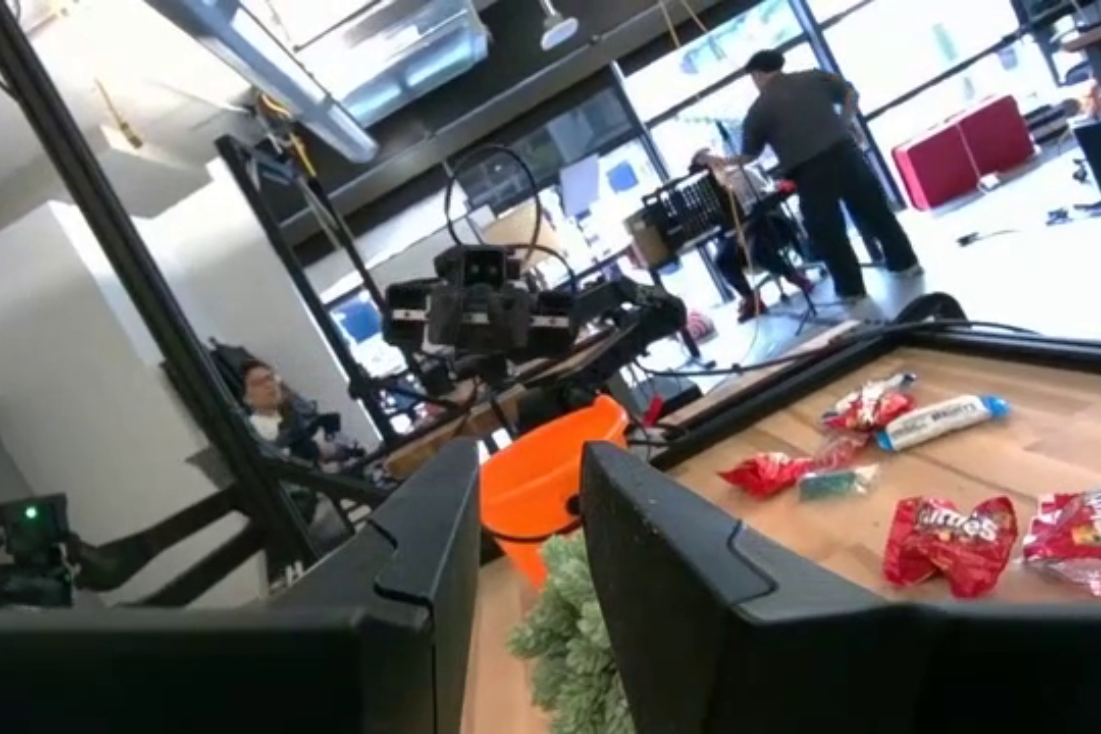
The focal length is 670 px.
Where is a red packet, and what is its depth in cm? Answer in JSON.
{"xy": [769, 472], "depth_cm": 58.2}
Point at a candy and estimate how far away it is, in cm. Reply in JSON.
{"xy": [947, 543], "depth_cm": 37.6}
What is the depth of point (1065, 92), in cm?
388.3
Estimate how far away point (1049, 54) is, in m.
4.02
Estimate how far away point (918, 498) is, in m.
0.42
